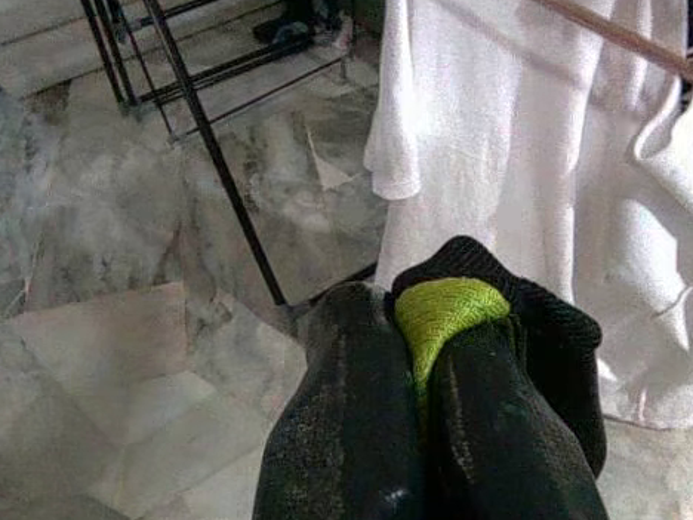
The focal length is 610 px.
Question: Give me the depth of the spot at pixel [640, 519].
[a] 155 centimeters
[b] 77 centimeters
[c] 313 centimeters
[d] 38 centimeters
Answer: [b]

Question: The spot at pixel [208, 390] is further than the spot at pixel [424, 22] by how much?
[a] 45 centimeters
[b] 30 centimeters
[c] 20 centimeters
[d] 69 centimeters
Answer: [a]

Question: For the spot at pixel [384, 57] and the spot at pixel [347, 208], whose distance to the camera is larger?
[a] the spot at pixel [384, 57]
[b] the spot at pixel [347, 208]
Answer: [b]

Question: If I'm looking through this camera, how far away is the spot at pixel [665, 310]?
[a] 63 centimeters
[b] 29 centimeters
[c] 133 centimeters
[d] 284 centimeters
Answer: [a]

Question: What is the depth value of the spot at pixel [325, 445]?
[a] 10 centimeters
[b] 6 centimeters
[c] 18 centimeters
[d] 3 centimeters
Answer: [b]

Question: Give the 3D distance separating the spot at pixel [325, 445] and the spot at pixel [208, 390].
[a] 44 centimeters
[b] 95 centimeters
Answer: [b]

